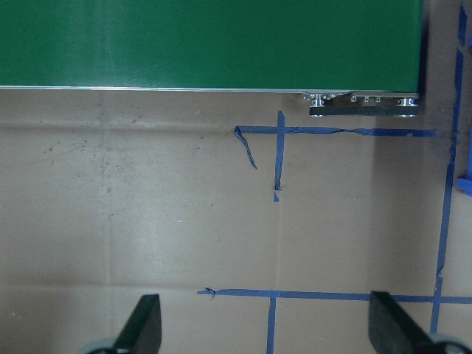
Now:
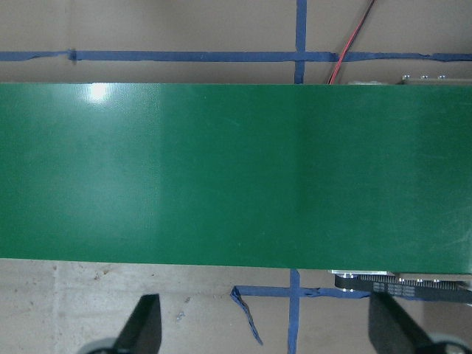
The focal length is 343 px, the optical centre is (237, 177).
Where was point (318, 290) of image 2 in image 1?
[298, 128]
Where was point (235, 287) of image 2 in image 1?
[237, 127]
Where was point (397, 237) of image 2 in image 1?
[350, 66]
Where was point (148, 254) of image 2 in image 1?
[177, 81]
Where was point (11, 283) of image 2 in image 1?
[69, 126]
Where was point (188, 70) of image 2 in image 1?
out of view
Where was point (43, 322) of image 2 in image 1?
[95, 155]
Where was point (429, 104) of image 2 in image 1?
out of view
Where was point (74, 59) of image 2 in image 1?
out of view
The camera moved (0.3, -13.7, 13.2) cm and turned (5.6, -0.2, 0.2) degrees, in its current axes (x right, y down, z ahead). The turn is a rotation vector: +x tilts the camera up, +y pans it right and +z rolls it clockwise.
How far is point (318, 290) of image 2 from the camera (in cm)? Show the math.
Match in image 1: (298, 128)
Lens distortion: small
Without the rotation = (298, 128) rotated by (-5.6, 0.2, -0.2) degrees = (299, 162)
Parallax in y = 162 - 290 = -128 px
Pixels from centre = 162 - 177 = -15 px
Depth = (focal length × move down - pixels from centre × move ahead) / parallax = (343 × (-13.7) - (-15) × 13.2) / (-128) = (-4699.1 - (-198)) / (-128) = -4501.1 / (-128) = 35.2 cm
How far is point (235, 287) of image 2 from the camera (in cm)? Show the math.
Match in image 1: (237, 127)
Lens distortion: small
Without the rotation = (237, 127) rotated by (-5.6, 0.2, -0.2) degrees = (238, 161)
Parallax in y = 161 - 287 = -126 px
Pixels from centre = 161 - 177 = -16 px
Depth = (focal length × move down - pixels from centre × move ahead) / parallax = (343 × (-13.7) - (-16) × 13.2) / (-126) = (-4699.1 - (-211.2)) / (-126) = -4487.9 / (-126) = 35.6 cm
